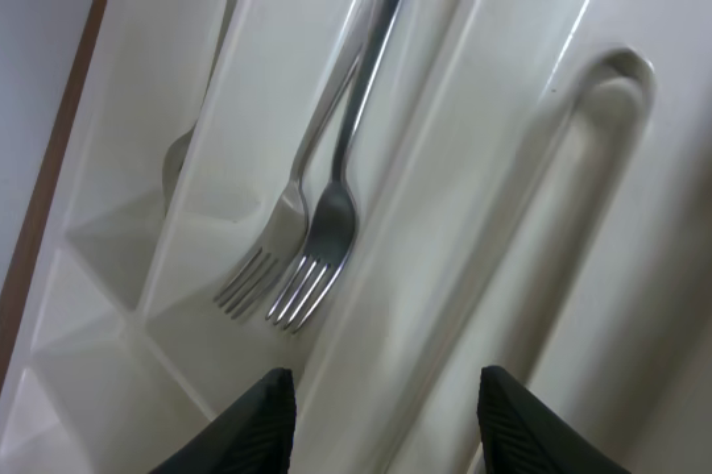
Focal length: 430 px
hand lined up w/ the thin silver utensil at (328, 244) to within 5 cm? yes
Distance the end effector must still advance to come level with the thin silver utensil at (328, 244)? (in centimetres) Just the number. 10.1
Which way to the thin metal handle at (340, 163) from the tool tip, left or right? left
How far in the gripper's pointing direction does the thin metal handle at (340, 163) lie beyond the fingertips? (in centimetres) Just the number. 11.6
